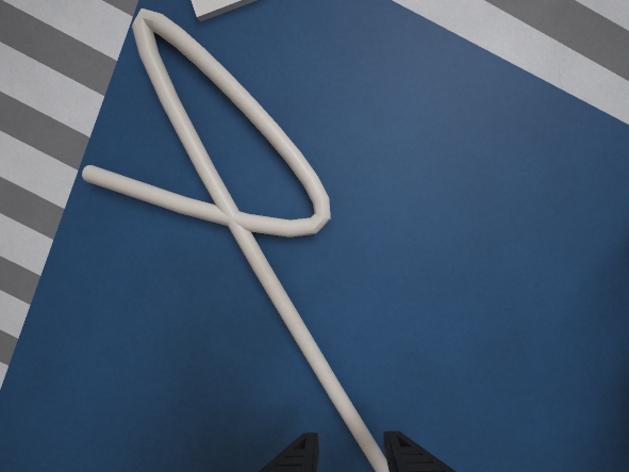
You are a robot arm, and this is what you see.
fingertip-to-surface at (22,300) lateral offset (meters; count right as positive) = -0.138
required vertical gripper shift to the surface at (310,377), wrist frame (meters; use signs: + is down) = -0.003
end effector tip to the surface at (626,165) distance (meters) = 0.140
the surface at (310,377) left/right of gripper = left
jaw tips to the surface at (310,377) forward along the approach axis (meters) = 0.035
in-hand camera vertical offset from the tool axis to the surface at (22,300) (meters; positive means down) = -0.035
